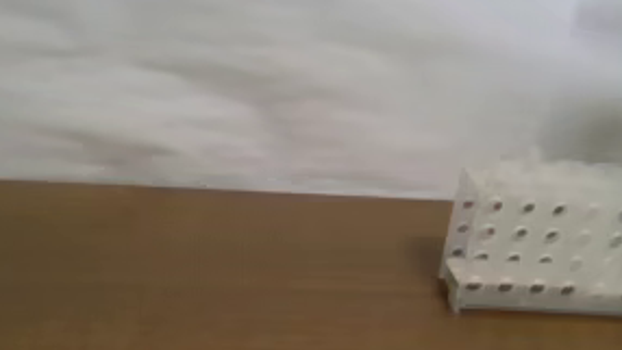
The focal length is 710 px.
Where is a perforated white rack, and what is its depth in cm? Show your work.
Position in the image: (583, 238)
Opposite edges: (589, 312), (597, 165)
Span in pixels = sqrt((597 - 589)^2 + (312 - 165)^2) = 147 px
Physical span: about 10.2 cm
Depth = focal length * physical span / span in pixels = 710 * 10.2 / 147 = 49.3 cm
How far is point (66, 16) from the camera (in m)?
0.557
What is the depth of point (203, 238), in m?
0.552
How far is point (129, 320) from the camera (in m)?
0.448
